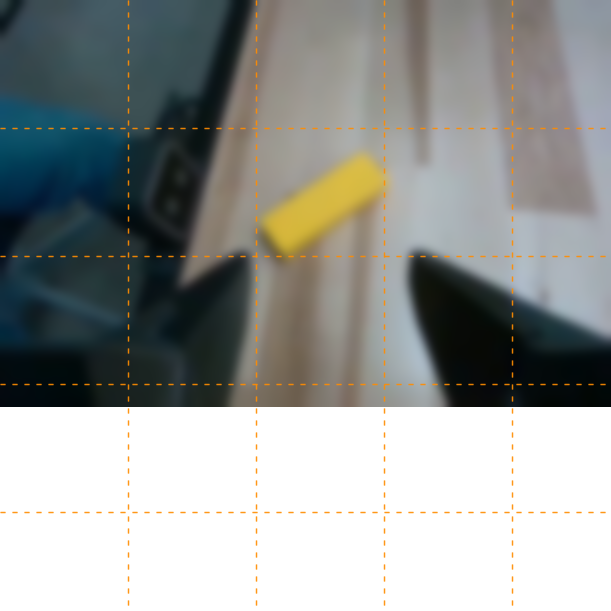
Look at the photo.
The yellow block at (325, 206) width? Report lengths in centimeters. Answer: ~2.7 centimetres
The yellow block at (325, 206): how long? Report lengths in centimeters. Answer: ~7.6 centimetres
